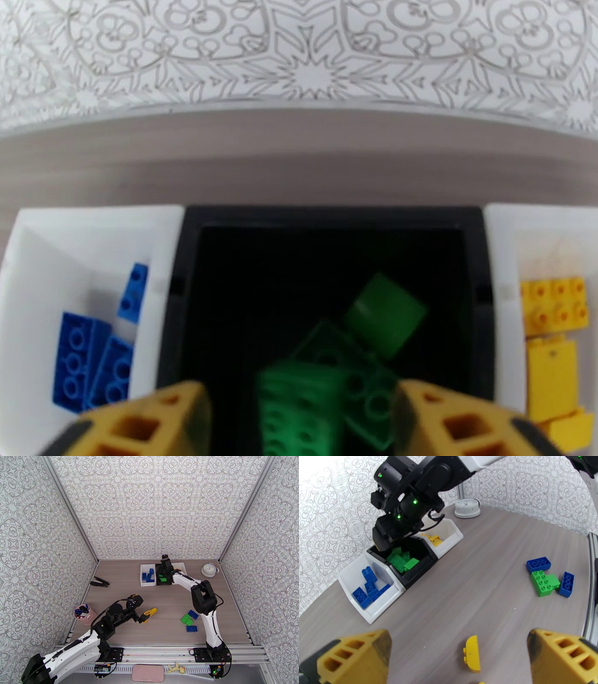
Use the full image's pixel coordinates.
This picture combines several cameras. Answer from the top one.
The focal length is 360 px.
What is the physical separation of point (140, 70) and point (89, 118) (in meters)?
0.087

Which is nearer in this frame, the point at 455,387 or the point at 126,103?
the point at 455,387

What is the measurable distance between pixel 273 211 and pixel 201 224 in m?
0.029

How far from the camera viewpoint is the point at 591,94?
20.6 centimetres

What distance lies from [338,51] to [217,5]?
0.318 feet

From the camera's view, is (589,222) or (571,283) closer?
(589,222)

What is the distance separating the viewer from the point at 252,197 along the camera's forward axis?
0.235m

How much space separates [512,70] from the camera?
21.8cm

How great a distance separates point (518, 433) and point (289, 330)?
0.145 meters

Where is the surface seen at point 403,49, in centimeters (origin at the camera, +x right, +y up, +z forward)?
(7.6, 12.9, 22.9)

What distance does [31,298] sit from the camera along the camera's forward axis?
0.161 meters

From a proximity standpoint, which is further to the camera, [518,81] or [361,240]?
[518,81]

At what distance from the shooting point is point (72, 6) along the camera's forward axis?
20.6cm

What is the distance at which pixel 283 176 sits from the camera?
0.239 meters

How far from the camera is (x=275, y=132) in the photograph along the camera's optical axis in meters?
0.257

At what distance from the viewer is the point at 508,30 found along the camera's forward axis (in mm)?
188

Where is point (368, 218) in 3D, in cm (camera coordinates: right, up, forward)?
(2.5, 0.3, 12.9)
